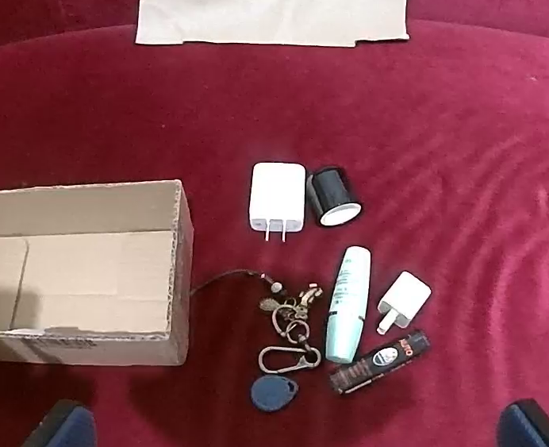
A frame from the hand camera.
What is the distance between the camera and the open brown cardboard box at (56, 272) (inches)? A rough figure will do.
15 in

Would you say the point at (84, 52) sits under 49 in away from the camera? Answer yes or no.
yes

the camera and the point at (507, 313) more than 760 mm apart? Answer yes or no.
no

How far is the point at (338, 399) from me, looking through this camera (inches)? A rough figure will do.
13 in

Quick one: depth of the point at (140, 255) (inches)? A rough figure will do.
15 in

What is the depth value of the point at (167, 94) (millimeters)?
472 mm

